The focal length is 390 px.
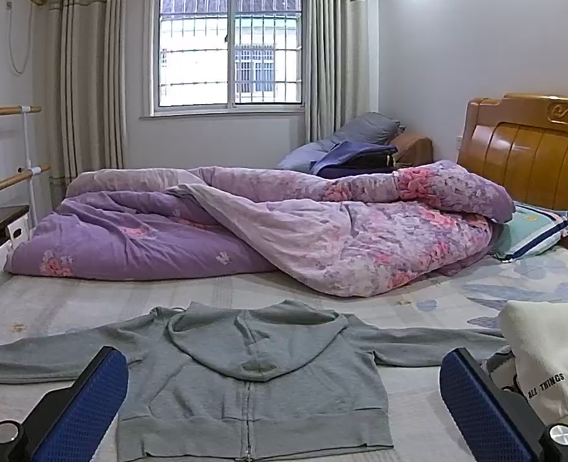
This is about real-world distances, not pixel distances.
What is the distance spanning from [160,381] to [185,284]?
0.418 metres

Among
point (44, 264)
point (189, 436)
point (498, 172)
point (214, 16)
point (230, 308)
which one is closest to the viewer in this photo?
point (189, 436)

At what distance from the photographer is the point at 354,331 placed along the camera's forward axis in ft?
2.712

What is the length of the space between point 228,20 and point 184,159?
132.5cm

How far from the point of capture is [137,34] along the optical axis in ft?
9.467

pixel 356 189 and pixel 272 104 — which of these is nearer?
pixel 356 189

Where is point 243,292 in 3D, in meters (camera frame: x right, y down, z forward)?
(-0.106, 0.159, 1.006)

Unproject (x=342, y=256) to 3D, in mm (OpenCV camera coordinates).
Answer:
(157, 68, 1042)

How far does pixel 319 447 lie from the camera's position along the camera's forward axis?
0.507m

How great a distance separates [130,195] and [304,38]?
245.2 cm

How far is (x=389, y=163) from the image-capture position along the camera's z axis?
8.240ft

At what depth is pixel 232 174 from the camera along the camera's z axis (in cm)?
157.6

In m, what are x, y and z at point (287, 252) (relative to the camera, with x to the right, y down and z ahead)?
(0.010, 0.057, 1.058)

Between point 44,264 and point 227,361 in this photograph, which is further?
point 44,264

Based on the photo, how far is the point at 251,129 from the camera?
334.0cm

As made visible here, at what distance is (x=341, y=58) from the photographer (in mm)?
3173

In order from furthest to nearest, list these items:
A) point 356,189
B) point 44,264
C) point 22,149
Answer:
point 22,149 > point 356,189 > point 44,264

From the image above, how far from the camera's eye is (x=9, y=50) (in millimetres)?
2232

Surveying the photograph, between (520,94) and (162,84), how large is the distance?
2802 mm

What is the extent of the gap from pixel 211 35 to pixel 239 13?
0.336 m

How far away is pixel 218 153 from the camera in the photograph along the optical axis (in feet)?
10.905

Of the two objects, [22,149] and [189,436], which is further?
[22,149]

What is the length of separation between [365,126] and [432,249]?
200.0 centimetres
